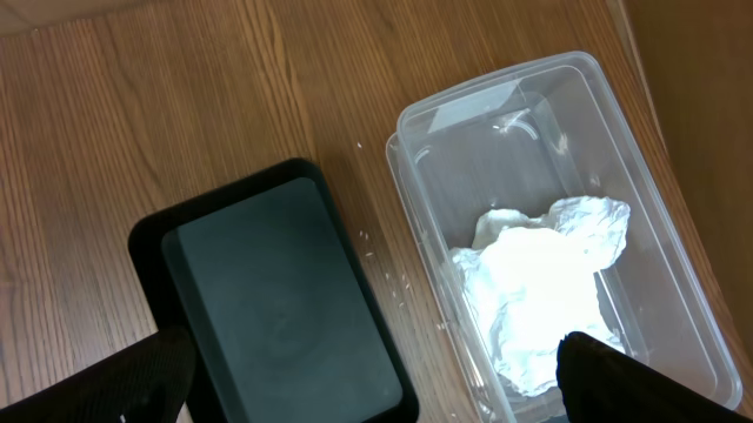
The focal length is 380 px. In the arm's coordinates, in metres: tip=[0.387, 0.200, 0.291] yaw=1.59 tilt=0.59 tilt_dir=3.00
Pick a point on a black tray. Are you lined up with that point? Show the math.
Black tray: pixel (210, 286)
Spot straight below the gripper: (345, 282)
Error right in the picture ≈ -0.135 m
Error up in the picture ≈ -0.004 m
Picture right, in the arm's axes = (cos(yaw), sin(yaw)) = (cos(1.59), sin(1.59)) = (-0.019, 1.000)
Picture up, in the arm's axes = (-sin(yaw), cos(yaw)) = (-1.000, -0.019)
Move = error right × picture right + error up × picture up = -0.135 × (-0.019, 1.000) + (-0.004) × (-1.000, -0.019) = (0.007, -0.135) m
New position = tip + move = (0.387, 0.200) + (0.007, -0.135) = (0.394, 0.065) m
Length of the move = √(0.007² + (-0.135)²) = 0.135 m
Lined up (within 0.02 m)? 0.135 ≥ 0.02, so no
